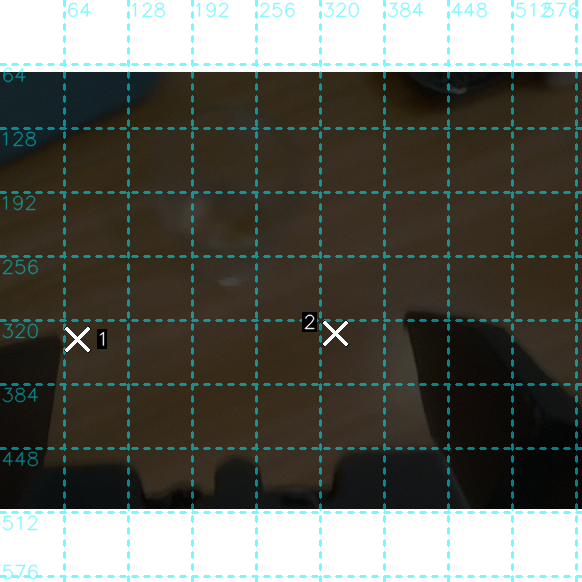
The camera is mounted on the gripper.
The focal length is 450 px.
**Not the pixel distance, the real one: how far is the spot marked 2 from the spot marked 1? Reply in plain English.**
I'd say 6.6 inches.

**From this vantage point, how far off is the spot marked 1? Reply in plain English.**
The depth is 10.9 inches.

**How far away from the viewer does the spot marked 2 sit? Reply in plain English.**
Depth: 11.6 inches.

